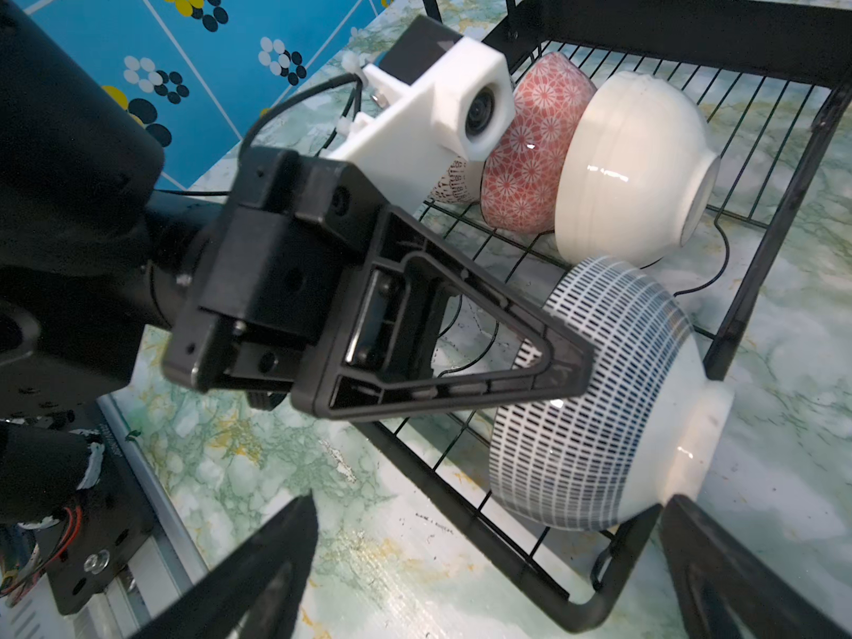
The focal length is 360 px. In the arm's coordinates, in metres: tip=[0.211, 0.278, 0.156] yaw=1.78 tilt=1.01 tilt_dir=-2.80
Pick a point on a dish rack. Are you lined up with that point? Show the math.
Dish rack: pixel (773, 65)
Spot straight below the gripper: (526, 530)
Offset right in the picture: about 0.227 m
Offset up in the picture: about 0.317 m
Picture right, in the arm's axes = (cos(yaw), sin(yaw)) = (cos(1.78), sin(1.78)) = (-0.208, 0.978)
Picture up, in the arm's axes = (-sin(yaw), cos(yaw)) = (-0.978, -0.208)
Move = offset right * picture right + offset up * picture up = 0.227 * (-0.208, 0.978) + 0.317 * (-0.978, -0.208) = (-0.357, 0.156) m
Target = tip + move = (0.211, 0.278) + (-0.357, 0.156) = (-0.146, 0.434) m
Length of the move = sqrt((-0.357)^2 + 0.156^2) = 0.390 m
Lined up (within 0.02 m)? 0.390 >= 0.02, so no
